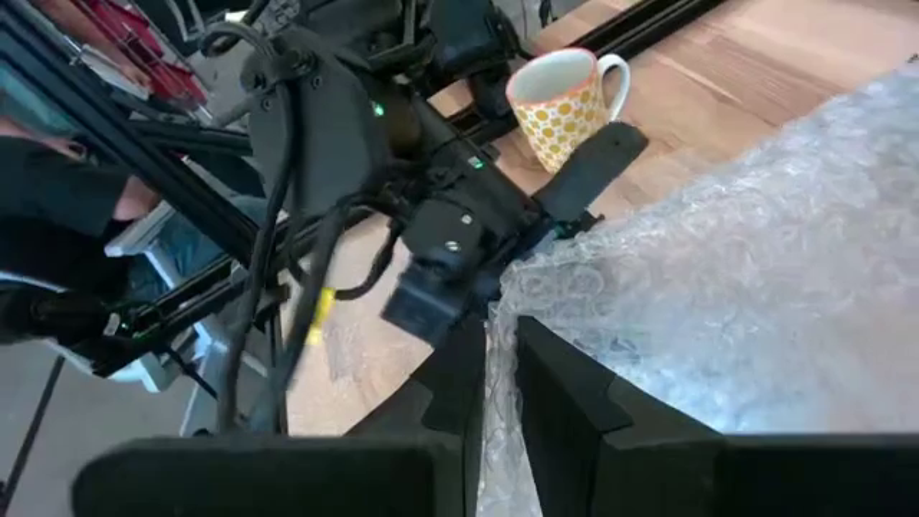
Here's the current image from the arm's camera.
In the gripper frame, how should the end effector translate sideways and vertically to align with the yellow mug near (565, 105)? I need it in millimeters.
right: 77 millimeters and up: 40 millimeters
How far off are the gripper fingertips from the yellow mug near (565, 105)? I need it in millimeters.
333 millimeters
